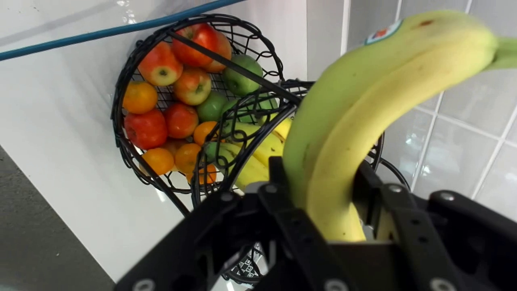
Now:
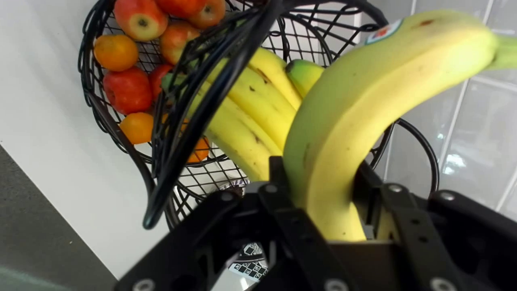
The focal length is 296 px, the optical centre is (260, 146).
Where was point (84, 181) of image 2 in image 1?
[100, 207]
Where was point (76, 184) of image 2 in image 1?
[92, 210]
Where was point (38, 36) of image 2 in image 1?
[68, 84]
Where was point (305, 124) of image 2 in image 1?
moved
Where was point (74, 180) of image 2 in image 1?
[91, 206]
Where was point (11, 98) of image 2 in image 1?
[41, 138]
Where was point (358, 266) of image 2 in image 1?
on the gripper
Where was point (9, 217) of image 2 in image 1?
out of view
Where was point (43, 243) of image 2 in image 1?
[29, 257]
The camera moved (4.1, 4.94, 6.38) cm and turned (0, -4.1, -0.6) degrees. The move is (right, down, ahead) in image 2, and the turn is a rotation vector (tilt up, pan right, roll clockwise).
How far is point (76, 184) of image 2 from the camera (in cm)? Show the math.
In image 1: (92, 210)
Lens distortion: small
Without the rotation = (92, 210) rotated by (0, 4.1, 0.6) degrees = (118, 206)
Shift in x = 118 - 76 = 42 px
Pixels from centre = 118 - 260 = -142 px
Depth = (focal length × move right - pixels from centre × move ahead) / shift = (296 × 4.1 - (-142) × 6.38) / 42 = (1213.6 - (-905.96)) / 42 = 2119.56 / 42 = 50.5 cm
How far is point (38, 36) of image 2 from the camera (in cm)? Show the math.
In image 1: (68, 84)
Lens distortion: small
Without the rotation = (68, 84) rotated by (0, 4.1, 0.6) degrees = (97, 85)
Shift in x = 97 - 38 = 59 px
Pixels from centre = 97 - 260 = -163 px
Depth = (focal length × move right - pixels from centre × move ahead) / shift = (296 × 4.1 - (-163) × 6.38) / 59 = (1213.6 - (-1039.94)) / 59 = 2253.54 / 59 = 38.2 cm
